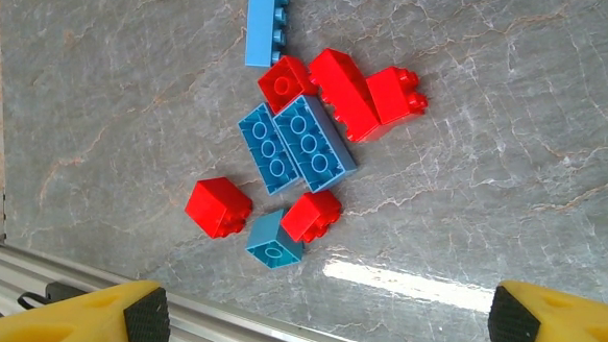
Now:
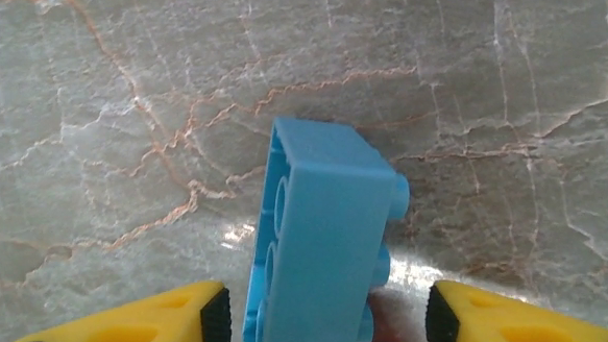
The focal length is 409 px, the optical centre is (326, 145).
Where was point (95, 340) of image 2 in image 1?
on the gripper
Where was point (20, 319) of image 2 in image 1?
[185, 109]
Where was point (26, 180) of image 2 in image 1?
[192, 47]
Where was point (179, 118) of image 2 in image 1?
[238, 6]
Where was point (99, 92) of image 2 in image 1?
[215, 6]
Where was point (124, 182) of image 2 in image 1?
[222, 36]
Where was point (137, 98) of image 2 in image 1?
[226, 4]
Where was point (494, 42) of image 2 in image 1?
out of view
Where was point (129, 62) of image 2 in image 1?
out of view
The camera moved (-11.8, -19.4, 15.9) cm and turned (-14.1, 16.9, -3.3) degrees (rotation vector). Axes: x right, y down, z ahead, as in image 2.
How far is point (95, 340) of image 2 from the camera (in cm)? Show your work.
Match in image 1: it moves with the camera, so can't triangulate
Estimated depth ≈ 6.7 cm
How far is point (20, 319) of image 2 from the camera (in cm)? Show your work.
Match in image 1: (185, 109)
Lens distortion: small
Corrected for the turn = (185, 109) rotated by (14.1, -16.9, 3.3) degrees = (20, -28)
Parallax in y = -28 - 319 = -347 px
Pixels from centre = -28 - 145 = -173 px
Depth = (focal length * move down - pixels from centre * move ahead) / parallax = (409 * (-19.4) - (-173) * 15.9) / (-347) = (-7934.6 - (-2750.7)) / (-347) = -5183.9 / (-347) = 14.9 cm
